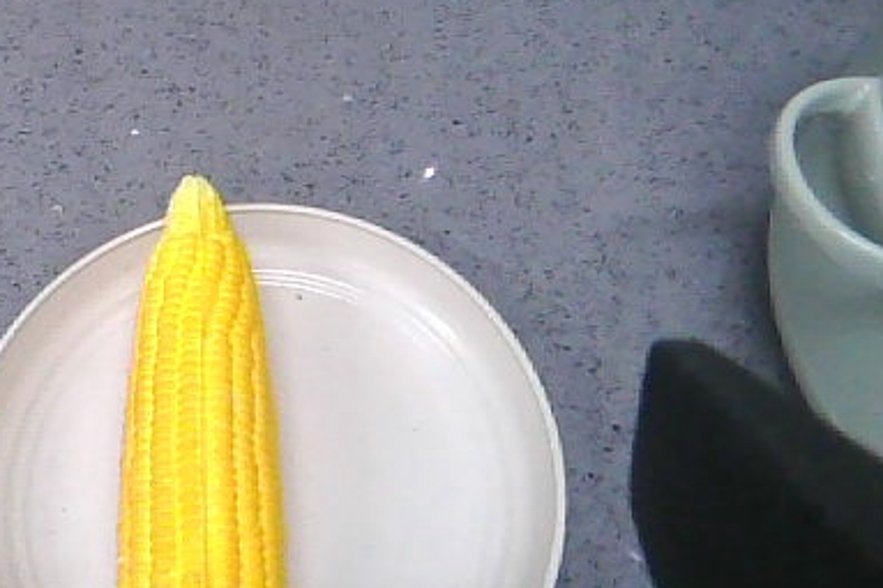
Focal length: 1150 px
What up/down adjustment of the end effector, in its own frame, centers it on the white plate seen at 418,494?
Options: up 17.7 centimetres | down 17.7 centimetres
down 17.7 centimetres
